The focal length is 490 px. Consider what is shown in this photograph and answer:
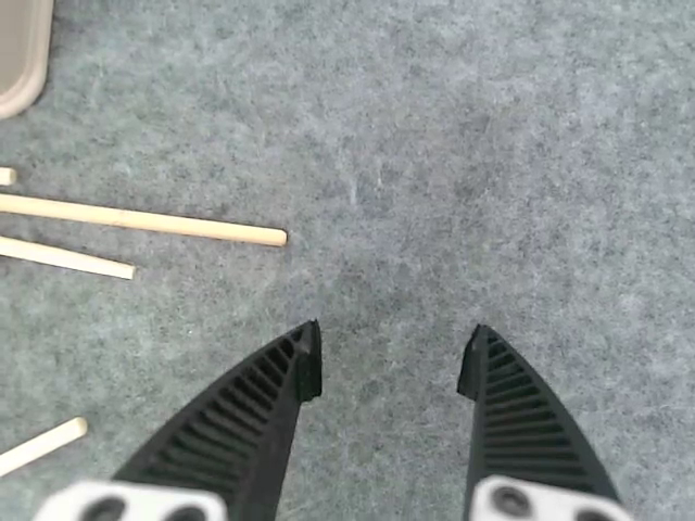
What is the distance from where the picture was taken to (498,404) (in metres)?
0.103

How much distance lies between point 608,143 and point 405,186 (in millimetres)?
82

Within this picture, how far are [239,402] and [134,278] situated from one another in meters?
0.080

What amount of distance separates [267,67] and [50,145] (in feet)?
0.259

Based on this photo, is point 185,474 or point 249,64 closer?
point 185,474

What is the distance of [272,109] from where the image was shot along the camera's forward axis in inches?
7.00

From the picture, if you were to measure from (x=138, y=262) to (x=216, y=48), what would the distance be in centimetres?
8.3

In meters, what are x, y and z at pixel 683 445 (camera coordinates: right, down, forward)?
(0.115, 0.064, 0.166)

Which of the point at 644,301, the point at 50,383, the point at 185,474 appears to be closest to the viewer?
the point at 185,474

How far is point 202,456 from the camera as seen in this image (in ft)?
0.277

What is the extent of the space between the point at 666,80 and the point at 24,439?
0.855 ft

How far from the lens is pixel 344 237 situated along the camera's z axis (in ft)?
0.556

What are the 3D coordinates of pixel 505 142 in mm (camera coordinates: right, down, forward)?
(61, -42, 184)

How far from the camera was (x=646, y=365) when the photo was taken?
6.74 inches

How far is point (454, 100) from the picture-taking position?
186 millimetres

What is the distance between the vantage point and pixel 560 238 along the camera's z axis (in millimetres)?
179

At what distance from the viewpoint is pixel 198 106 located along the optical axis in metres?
0.175

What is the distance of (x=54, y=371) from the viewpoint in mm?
151

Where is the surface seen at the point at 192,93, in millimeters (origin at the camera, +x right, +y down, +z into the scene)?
(-53, -57, 176)

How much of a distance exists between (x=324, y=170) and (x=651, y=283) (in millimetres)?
125

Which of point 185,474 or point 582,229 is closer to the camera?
point 185,474

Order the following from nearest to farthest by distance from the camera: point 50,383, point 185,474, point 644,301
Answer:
point 185,474 < point 50,383 < point 644,301

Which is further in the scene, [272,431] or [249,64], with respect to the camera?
[249,64]
